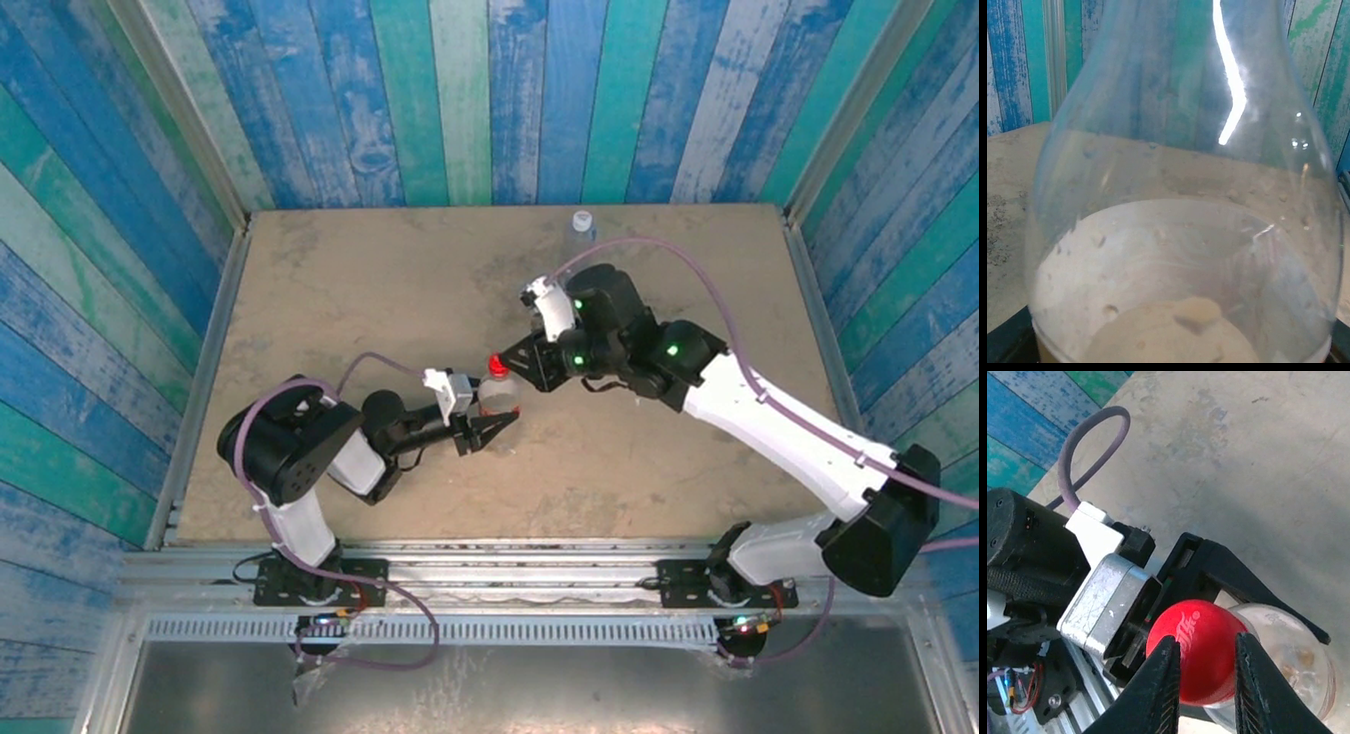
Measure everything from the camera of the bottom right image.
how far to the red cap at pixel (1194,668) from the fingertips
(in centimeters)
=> about 0.7 cm
